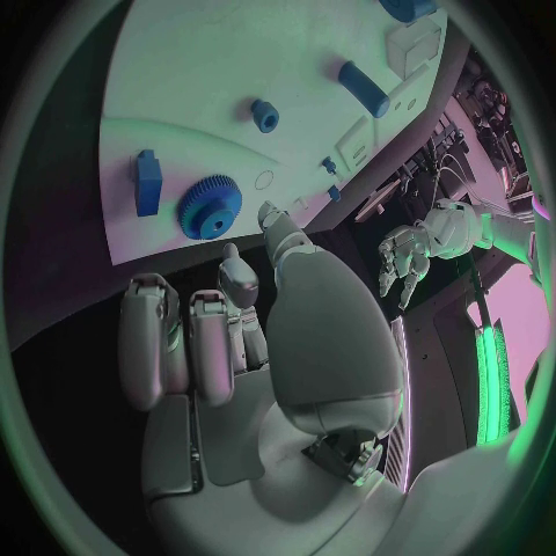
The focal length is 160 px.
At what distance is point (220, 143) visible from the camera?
9.0 centimetres

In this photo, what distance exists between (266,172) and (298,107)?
63 mm

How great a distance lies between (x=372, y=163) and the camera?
294mm

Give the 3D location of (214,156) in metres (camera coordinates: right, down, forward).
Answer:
(-0.043, -0.071, 0.097)

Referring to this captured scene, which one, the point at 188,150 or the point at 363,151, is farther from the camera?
the point at 363,151

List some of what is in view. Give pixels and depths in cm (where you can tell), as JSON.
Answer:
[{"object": "toothed gear", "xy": [209, 207], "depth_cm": 11.7}, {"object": "white board", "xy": [209, 70]}]

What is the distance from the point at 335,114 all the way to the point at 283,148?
0.066 metres

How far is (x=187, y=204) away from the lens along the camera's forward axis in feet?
0.353

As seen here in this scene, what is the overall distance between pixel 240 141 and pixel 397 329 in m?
2.900

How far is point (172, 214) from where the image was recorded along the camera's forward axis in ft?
0.375

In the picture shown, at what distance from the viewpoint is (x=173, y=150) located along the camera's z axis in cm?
7.2

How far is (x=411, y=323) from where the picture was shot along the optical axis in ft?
5.968

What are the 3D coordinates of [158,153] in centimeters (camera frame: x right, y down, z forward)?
(-6.9, -6.0, 6.7)

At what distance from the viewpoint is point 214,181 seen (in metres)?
0.111

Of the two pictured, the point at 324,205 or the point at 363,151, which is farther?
the point at 324,205

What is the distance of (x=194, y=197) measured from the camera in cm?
10.6

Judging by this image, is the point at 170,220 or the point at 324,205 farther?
the point at 324,205

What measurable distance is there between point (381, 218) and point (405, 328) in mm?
1435
